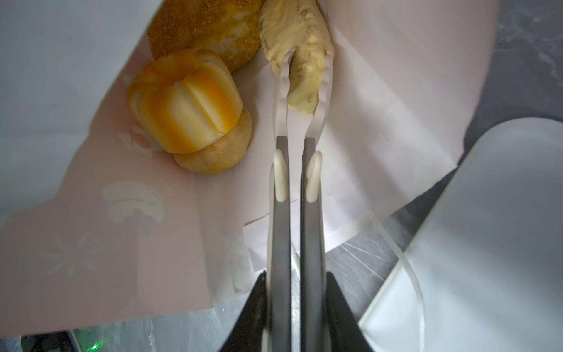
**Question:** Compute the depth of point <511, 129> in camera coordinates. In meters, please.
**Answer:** 0.152m.

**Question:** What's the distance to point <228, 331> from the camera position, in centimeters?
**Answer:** 20.9cm.

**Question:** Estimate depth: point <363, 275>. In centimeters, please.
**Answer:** 17.5cm.

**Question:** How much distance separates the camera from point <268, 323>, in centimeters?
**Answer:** 6.9cm.

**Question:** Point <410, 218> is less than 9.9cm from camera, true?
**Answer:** No.

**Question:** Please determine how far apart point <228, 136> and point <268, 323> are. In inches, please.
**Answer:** 5.5in.

